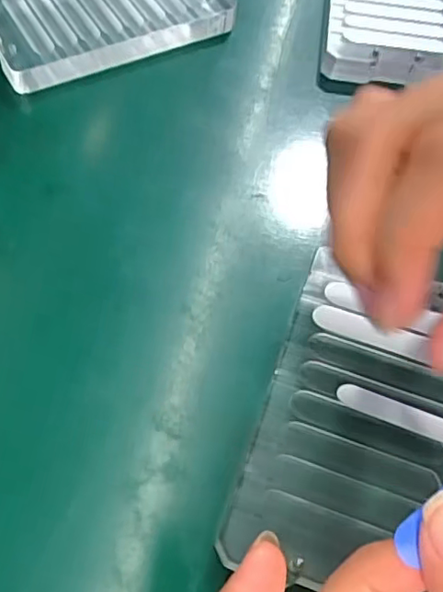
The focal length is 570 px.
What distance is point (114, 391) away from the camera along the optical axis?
0.20 metres

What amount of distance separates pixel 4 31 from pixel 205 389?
0.21 m

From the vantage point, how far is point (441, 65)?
300 mm

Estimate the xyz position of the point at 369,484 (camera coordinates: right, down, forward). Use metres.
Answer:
(0.046, 0.060, 0.177)

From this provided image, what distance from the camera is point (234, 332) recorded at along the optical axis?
215mm

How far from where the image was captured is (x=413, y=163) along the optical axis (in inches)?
5.37

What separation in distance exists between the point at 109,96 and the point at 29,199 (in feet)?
0.24

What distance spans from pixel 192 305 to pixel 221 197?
0.06m

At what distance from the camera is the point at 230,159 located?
268mm

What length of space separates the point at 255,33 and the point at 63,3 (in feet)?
0.33

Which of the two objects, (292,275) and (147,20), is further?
(147,20)

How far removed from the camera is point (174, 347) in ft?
0.70

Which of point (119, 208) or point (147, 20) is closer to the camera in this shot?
point (119, 208)

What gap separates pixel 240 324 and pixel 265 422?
0.04 meters

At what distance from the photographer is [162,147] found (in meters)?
0.27

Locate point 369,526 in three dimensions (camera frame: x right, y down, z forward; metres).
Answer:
(0.045, 0.070, 0.169)

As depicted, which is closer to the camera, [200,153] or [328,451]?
[328,451]

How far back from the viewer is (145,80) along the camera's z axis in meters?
0.29

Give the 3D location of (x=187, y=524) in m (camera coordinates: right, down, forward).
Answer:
(-0.011, 0.074, 0.176)

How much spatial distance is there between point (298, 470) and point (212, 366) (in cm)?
5.0

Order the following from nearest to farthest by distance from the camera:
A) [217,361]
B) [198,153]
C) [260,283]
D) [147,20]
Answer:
[217,361] → [260,283] → [198,153] → [147,20]

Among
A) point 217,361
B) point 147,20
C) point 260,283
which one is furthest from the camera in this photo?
point 147,20

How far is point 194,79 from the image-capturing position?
29.6cm
